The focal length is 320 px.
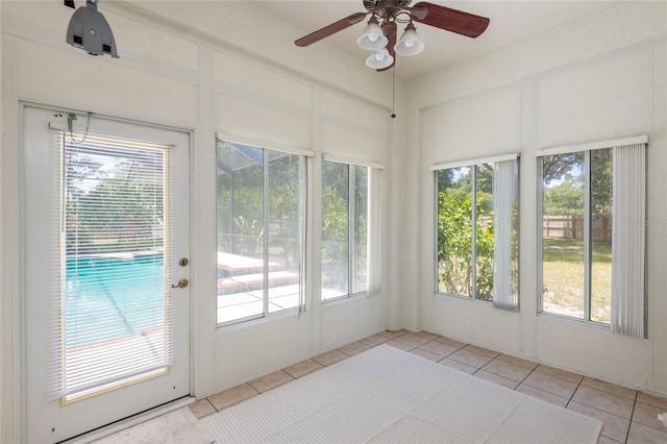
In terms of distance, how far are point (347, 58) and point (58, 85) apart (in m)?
2.64

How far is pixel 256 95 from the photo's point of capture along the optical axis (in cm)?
290

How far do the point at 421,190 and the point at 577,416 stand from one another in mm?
2703

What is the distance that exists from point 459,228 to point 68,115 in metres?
3.81

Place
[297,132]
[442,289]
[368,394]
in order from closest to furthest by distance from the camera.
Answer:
[368,394] → [297,132] → [442,289]

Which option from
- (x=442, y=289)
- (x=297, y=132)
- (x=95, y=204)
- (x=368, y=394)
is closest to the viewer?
(x=95, y=204)

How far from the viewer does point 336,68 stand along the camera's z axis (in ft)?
11.3

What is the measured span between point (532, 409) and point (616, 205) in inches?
73.7

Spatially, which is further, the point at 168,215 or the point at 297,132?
the point at 297,132

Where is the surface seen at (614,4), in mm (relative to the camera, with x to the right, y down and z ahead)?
(2397, -1855, 2721)

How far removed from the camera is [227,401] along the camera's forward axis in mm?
2533

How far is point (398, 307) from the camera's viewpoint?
4285 millimetres

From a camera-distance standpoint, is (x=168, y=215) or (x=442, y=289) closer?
(x=168, y=215)

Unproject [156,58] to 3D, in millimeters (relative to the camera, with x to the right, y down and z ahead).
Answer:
(-1296, -1196, 2338)

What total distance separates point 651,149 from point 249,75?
3.47 m

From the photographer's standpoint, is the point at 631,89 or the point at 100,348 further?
the point at 631,89

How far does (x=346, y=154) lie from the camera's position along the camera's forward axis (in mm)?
3682

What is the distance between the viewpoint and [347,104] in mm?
3689

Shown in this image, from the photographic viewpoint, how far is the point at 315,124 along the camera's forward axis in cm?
336

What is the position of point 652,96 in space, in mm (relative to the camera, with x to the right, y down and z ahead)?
(2638, -1037, 2633)

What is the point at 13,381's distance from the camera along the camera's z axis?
72.8 inches

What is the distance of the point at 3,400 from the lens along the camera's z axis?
1818mm

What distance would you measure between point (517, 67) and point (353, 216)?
2.33m
